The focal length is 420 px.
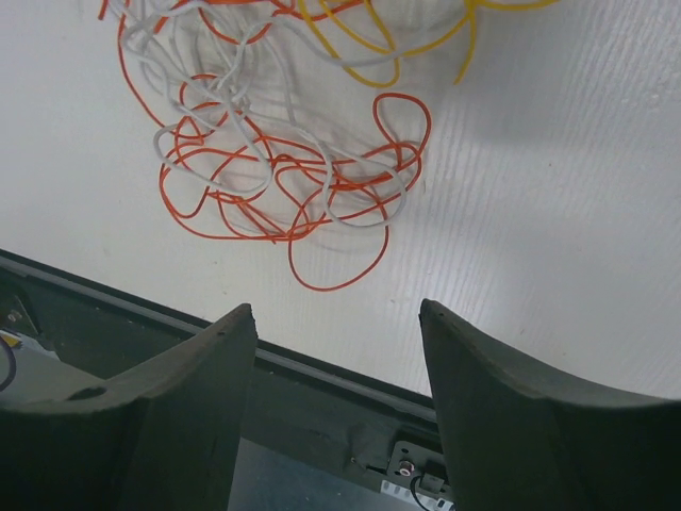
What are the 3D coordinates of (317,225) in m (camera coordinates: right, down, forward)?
(-0.014, -0.022, 0.248)

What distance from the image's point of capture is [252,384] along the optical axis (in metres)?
0.379

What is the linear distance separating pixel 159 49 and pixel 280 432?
1.130 ft

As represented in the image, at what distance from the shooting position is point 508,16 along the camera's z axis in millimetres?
162

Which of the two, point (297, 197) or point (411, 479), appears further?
point (411, 479)

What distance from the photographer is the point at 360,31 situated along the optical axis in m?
0.183

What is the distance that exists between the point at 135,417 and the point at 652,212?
8.43 inches

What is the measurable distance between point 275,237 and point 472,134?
13.6cm

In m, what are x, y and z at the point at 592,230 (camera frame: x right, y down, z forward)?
(0.120, -0.015, 0.198)

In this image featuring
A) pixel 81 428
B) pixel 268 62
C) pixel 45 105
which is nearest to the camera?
pixel 81 428

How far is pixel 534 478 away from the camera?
65 millimetres

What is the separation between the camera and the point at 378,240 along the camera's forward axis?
9.60 inches

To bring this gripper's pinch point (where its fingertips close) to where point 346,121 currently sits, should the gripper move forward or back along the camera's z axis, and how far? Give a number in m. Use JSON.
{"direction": "forward", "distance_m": 0.060}

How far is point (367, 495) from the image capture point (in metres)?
0.424

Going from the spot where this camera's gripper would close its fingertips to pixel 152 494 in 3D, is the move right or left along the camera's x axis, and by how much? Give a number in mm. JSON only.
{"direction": "left", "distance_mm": 31}

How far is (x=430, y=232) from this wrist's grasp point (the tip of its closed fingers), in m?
0.100

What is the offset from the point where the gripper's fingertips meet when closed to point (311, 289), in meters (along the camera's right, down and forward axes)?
(-0.020, 0.002, 0.137)

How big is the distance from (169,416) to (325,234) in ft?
0.614

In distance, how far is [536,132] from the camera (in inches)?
7.17

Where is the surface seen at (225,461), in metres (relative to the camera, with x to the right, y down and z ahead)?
(-0.031, 0.052, 0.108)

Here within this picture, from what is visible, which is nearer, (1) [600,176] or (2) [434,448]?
(1) [600,176]

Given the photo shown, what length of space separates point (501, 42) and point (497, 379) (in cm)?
14.7

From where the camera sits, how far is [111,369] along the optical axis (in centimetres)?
46.4

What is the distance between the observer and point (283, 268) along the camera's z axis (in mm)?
285

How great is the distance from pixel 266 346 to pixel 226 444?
0.241 metres

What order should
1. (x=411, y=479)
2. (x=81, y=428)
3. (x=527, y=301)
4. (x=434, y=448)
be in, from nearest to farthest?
1. (x=81, y=428)
2. (x=527, y=301)
3. (x=434, y=448)
4. (x=411, y=479)
